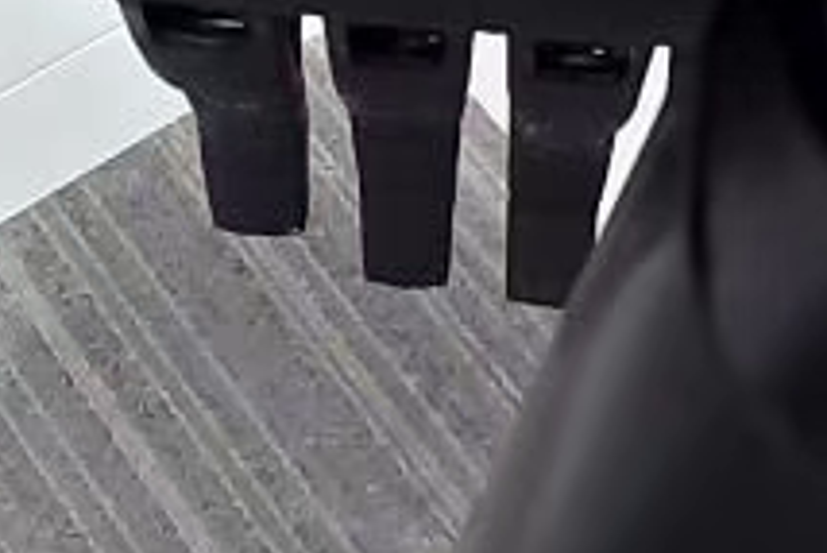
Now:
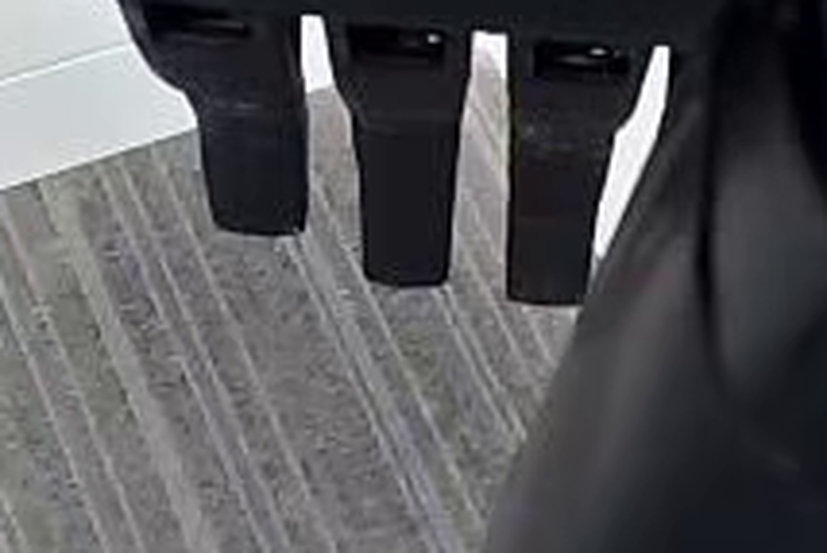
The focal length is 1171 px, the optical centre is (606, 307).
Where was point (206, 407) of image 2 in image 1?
[193, 429]
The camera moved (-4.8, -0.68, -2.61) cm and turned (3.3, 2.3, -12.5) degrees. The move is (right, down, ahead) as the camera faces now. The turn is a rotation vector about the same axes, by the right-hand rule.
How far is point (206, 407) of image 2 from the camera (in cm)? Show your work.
Same point in image 1: (193, 429)
Lens distortion: small
Corrected for the turn = (193, 429) rotated by (-3.3, -2.3, 12.5) degrees = (113, 400)
Parallax in x = 113 - 206 = -93 px
Pixels from centre = 113 - 606 = -493 px
Depth = (focal length * move right - pixels from centre * move ahead) / parallax = (1171 * (-4.8) - (-493) * (-2.61)) / (-93) = (-5620.8 - 1286.73) / (-93) = -6907.53 / (-93) = 74.3 cm
